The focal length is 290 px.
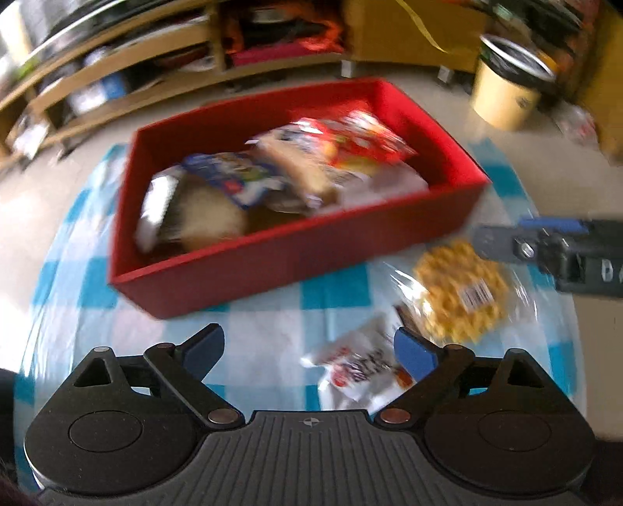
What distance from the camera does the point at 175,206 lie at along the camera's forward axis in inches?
8.16

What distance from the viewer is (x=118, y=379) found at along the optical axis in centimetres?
6.6

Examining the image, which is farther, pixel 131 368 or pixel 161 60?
pixel 161 60

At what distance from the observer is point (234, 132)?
0.928 ft

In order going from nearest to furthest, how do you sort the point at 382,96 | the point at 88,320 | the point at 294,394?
the point at 294,394
the point at 88,320
the point at 382,96

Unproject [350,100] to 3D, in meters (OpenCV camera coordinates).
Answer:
(0.046, -0.186, 0.294)

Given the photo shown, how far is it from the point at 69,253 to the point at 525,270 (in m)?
0.485

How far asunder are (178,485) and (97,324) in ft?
0.797

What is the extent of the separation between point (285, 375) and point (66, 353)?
214mm

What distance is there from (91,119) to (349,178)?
3.325 feet

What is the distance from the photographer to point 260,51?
0.678m

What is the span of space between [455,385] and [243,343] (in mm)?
163

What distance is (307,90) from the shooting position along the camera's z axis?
10.61 inches

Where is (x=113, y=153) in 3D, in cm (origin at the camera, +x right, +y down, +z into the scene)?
(-29.0, -16.1, 33.7)

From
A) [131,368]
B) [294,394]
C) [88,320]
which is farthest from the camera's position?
[88,320]

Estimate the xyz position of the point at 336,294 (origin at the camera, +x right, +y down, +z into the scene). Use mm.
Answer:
(20, 24, 224)

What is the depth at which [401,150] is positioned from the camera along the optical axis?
0.210m

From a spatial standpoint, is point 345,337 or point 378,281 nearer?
point 345,337

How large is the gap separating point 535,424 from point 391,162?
199mm

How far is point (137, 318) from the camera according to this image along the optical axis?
0.214 meters

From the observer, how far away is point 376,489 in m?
0.039

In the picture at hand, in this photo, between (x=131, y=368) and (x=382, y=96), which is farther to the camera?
(x=382, y=96)

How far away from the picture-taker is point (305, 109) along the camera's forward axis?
0.942ft
